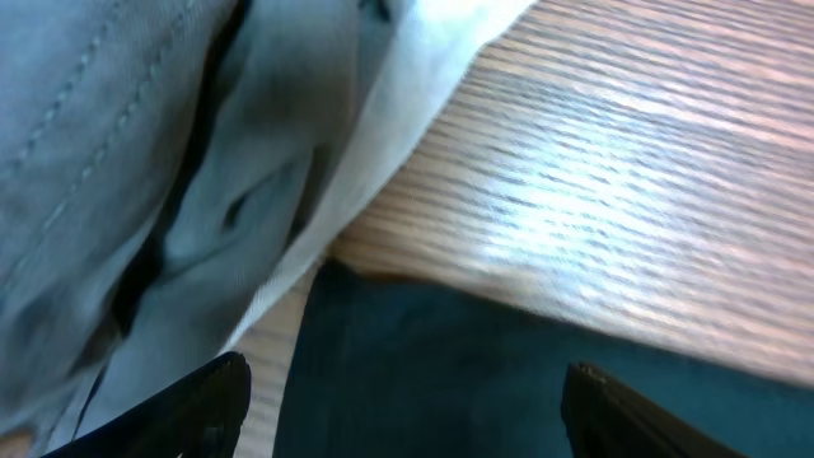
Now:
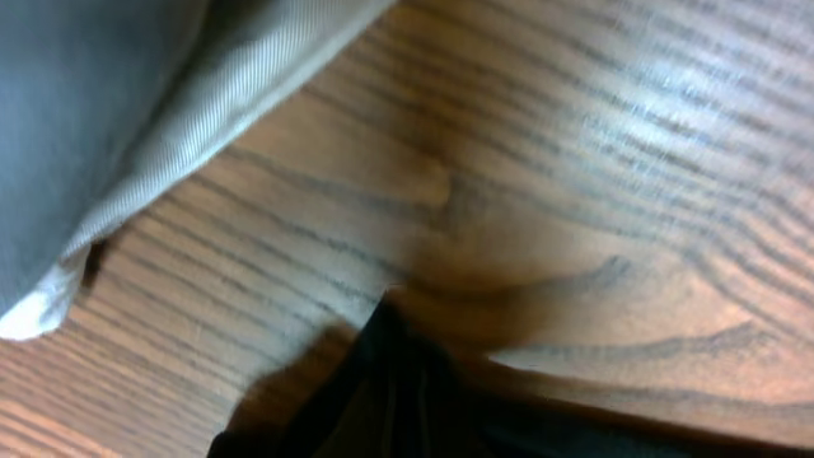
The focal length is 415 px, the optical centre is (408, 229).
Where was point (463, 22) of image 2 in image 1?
[369, 242]
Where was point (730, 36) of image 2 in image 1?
[500, 228]
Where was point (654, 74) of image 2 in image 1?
[471, 251]
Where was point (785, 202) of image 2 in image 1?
[558, 302]
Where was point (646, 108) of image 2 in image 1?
[472, 268]
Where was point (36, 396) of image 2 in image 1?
out of view
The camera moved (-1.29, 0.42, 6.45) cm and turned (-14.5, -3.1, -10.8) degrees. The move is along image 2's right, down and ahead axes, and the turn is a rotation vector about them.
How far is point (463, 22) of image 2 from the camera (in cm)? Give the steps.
Match in image 1: (369, 242)
Lens distortion: small
Without the rotation = (369, 242) rotated by (14.5, 3.1, 10.8) degrees = (399, 131)
Shift in y = 131 - 22 = 109 px
Pixels from centre = 131 - 229 = -98 px
Depth = (focal length * move down - pixels from centre * move ahead) / shift = (415 * 0.42 - (-98) * 6.45) / 109 = (174.3 - (-632.1)) / 109 = 806.4 / 109 = 7.4 cm
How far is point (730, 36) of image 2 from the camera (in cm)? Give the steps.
Match in image 1: (500, 228)
Lens distortion: small
Without the rotation = (500, 228) rotated by (14.5, 3.1, 10.8) degrees = (535, 141)
Shift in x = 535 - 730 = -195 px
Pixels from centre = 535 - 408 = 127 px
Depth = (focal length * move right - pixels from centre * move ahead) / shift = (415 * (-1.29) - 127 * 6.45) / (-195) = (-535.35 - 819.15) / (-195) = -1354.5 / (-195) = 6.9 cm
